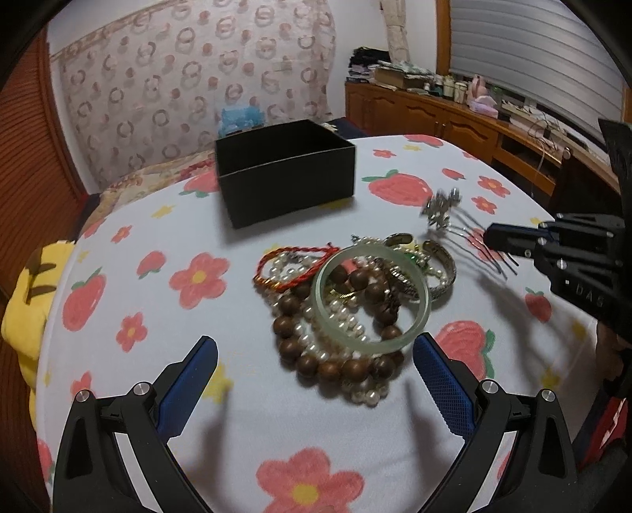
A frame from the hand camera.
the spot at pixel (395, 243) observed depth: 18.4 cm.
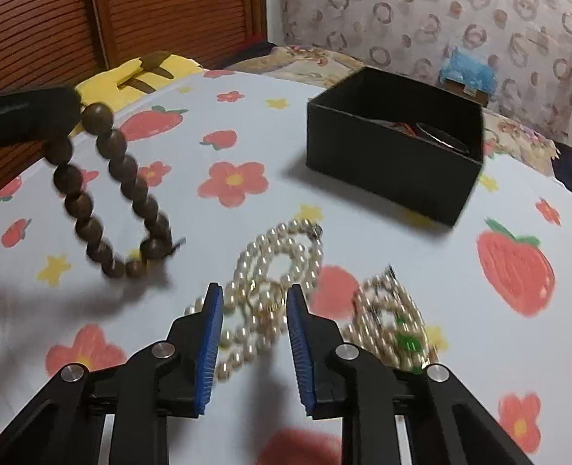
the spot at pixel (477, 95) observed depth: 140.9 cm.
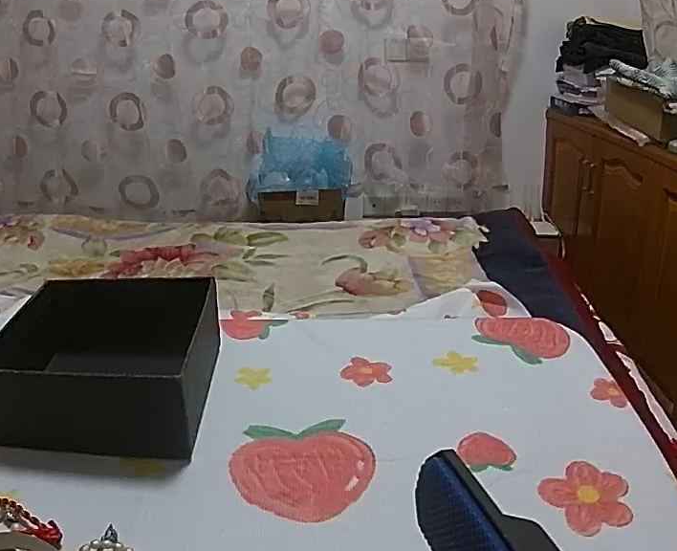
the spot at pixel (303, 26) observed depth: 204.4 cm.
